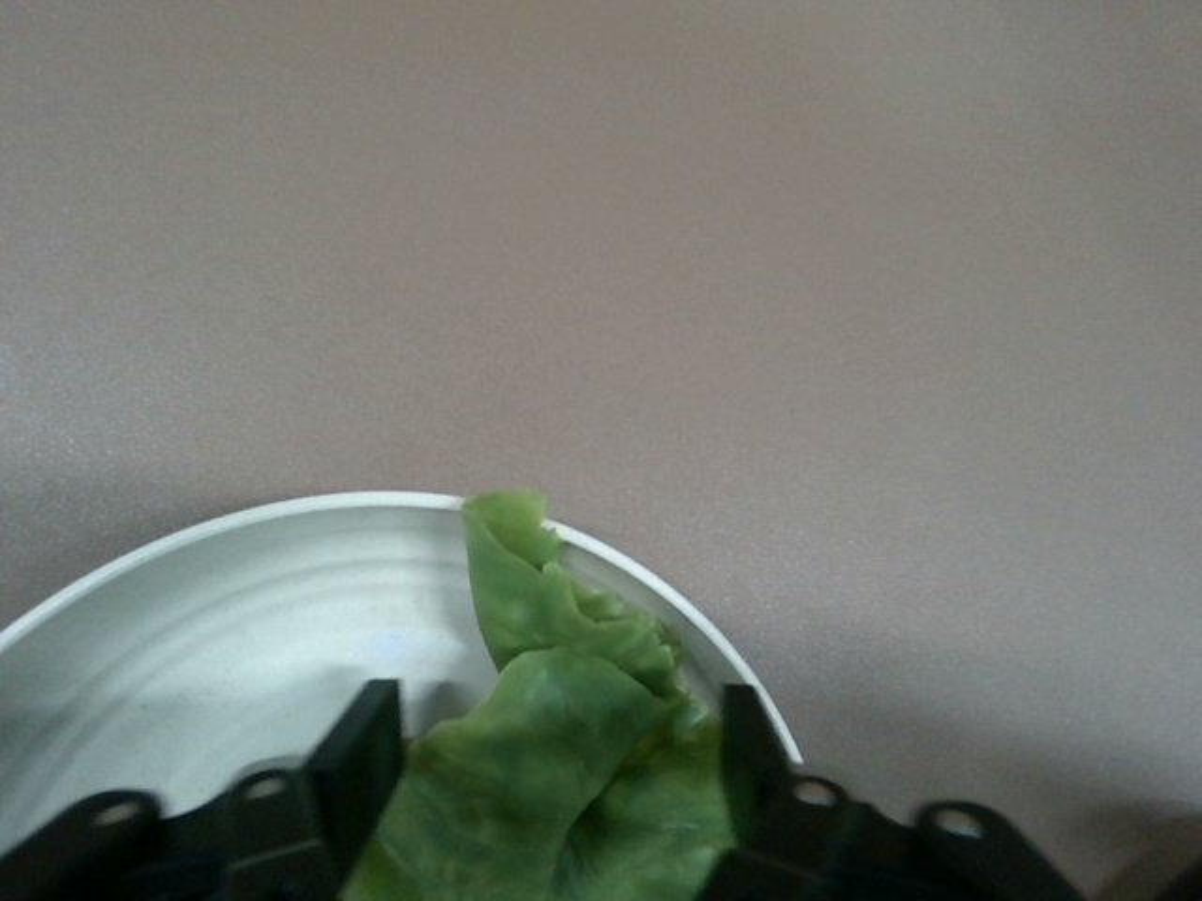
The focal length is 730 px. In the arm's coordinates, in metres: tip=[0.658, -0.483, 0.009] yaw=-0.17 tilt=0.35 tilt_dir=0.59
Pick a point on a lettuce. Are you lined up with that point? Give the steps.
Lettuce: pixel (566, 734)
Going straight down, the gripper lands at: (561, 733)
Error right in the picture ≈ -0.003 m
Error up in the picture ≈ 0.004 m
Picture right, in the arm's axes = (cos(yaw), sin(yaw)) = (cos(-0.17), sin(-0.17)) = (0.986, -0.169)
Picture up, in the arm's axes = (-sin(yaw), cos(yaw)) = (0.169, 0.986)
Move = error right × picture right + error up × picture up = -0.003 × (0.986, -0.169) + 0.004 × (0.169, 0.986) = (-0.002, 0.004) m
New position = tip + move = (0.658, -0.483) + (-0.002, 0.004) = (0.656, -0.479) m
Distance to move = √((-0.002)² + 0.004²) = 0.004 m
Lined up (within 0.02 m)? 0.004 < 0.02, so yes
